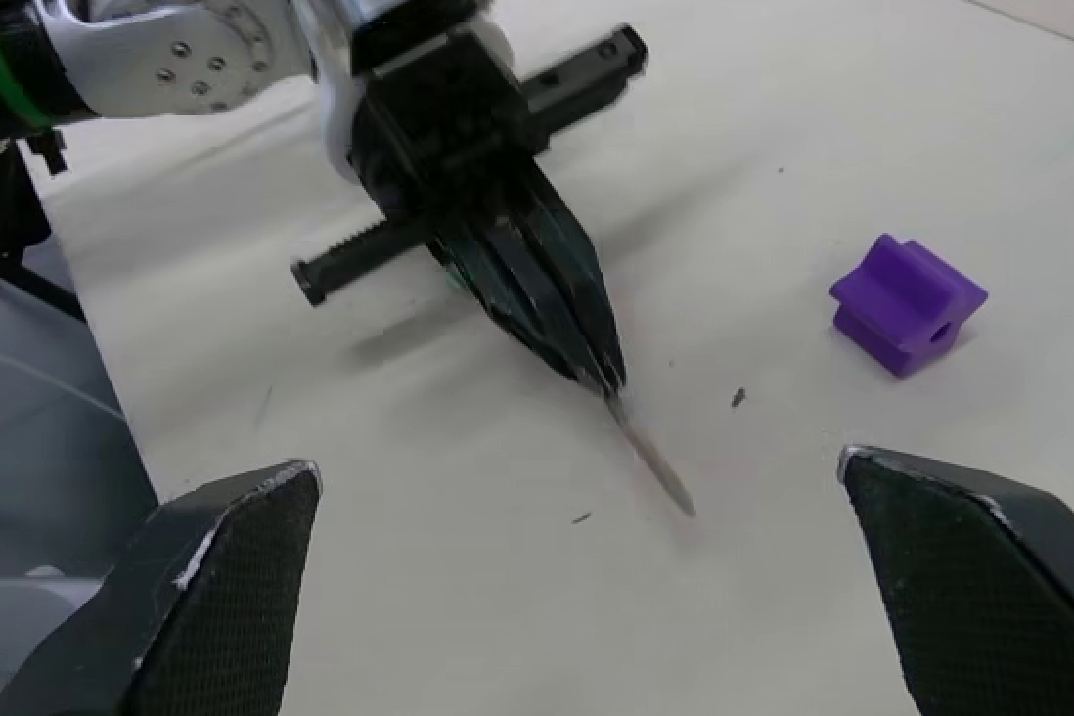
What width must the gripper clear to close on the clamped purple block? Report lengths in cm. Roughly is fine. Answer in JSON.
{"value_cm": 3}
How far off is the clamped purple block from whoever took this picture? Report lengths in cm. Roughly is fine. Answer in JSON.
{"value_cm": 22}
